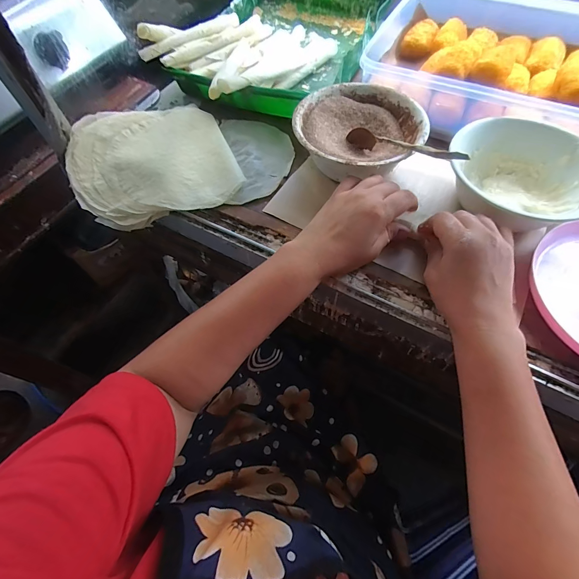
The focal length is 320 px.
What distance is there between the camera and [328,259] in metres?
0.31

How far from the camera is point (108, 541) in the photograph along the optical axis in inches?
7.65

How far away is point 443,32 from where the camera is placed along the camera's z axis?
1.707ft

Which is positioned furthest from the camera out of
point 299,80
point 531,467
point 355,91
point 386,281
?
point 299,80

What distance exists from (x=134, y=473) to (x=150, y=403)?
2.18 inches

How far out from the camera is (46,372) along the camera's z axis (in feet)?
2.71

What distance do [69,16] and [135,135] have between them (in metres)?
0.31

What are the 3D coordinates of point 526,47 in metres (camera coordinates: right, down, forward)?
(0.367, -0.375, 0.501)

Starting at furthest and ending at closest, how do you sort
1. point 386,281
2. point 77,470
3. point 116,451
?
point 386,281
point 116,451
point 77,470

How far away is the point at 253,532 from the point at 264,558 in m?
0.02

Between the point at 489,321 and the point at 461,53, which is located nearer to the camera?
the point at 489,321

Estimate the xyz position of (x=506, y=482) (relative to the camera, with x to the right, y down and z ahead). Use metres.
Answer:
(0.166, 0.147, 0.248)

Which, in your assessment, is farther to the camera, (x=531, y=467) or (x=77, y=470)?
(x=531, y=467)

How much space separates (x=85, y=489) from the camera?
0.639ft

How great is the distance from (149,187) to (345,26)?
1.689ft

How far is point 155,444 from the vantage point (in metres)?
0.25

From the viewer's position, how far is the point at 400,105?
1.339 ft

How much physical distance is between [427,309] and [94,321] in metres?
0.83

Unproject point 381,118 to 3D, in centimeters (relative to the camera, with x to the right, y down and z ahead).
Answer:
(11.9, -22.2, 41.9)

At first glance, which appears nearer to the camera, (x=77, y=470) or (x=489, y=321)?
(x=77, y=470)

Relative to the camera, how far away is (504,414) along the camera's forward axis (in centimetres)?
25.9

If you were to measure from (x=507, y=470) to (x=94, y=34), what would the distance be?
86.3 cm

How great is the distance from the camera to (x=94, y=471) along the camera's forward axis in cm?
20.4
